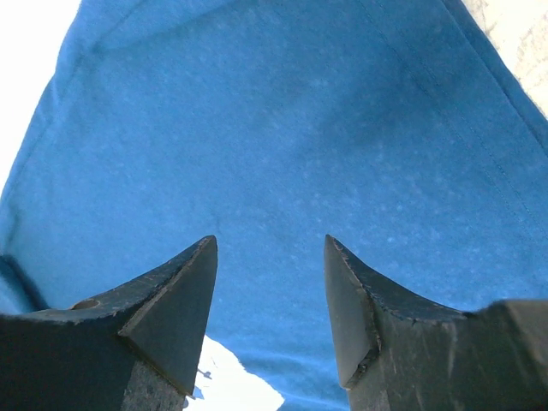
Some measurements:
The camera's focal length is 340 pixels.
how far ahead along the gripper direction is the navy cloth at <267, 126>
Answer: Approximately 74mm.
Measure the sideways offset of the navy cloth at <267, 126> from the jaws.
Answer: For the navy cloth at <267, 126>: 3mm to the left.
